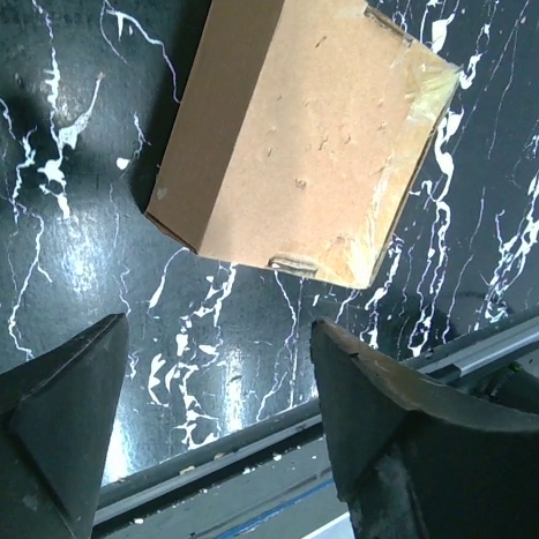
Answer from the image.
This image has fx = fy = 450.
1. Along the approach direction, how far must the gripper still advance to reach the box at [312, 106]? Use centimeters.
8
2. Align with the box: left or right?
right
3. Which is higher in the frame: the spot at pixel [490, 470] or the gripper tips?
the gripper tips
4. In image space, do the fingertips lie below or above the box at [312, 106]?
below
